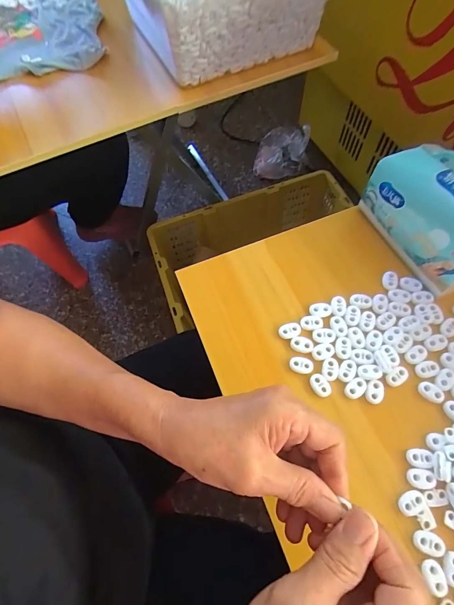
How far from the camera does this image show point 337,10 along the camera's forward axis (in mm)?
610

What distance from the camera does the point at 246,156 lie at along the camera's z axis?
116.7 cm

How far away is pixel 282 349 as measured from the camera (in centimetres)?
33.2

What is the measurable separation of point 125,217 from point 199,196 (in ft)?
0.976

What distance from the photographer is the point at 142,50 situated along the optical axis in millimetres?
599

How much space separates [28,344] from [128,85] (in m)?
0.463

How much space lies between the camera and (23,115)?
52.4 cm

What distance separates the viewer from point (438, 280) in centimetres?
32.9

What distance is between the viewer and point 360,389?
12.18 inches

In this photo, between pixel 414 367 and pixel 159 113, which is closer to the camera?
pixel 414 367

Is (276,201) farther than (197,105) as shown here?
Yes

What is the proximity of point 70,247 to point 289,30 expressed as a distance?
0.811 metres

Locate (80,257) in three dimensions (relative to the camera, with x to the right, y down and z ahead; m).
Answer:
(-0.449, -0.137, 1.004)

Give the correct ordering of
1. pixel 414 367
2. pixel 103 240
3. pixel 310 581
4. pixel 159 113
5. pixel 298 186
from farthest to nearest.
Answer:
pixel 103 240
pixel 298 186
pixel 159 113
pixel 414 367
pixel 310 581

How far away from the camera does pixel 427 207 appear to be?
0.318m

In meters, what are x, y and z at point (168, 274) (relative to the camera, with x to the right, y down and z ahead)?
(-0.129, -0.062, 0.727)

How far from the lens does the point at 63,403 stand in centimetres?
25.8

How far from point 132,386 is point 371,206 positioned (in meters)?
0.321

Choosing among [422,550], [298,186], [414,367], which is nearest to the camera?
[422,550]

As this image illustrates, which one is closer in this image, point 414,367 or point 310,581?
point 310,581

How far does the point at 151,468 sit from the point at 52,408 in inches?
14.10

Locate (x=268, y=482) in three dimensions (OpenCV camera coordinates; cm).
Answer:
(2.5, 10.8, 19.8)

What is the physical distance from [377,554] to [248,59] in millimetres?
621
